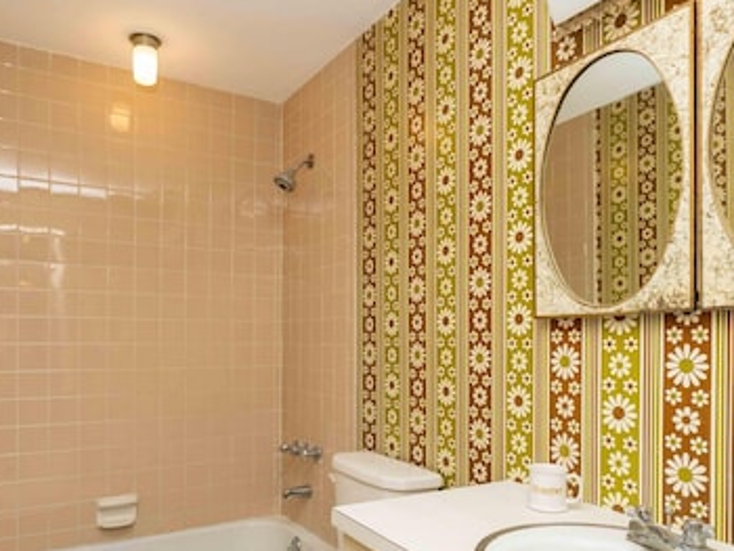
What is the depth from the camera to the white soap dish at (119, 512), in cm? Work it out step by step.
Edges: (95, 512), (137, 512)
Actual size across the view ≈ 17.2 cm
Apparent size = 137 - 95 = 42 px
Focal length ≈ 590 px
Depth = focal length · actual size / apparent size = 590 · 17.2 / 42 = 241.6 cm
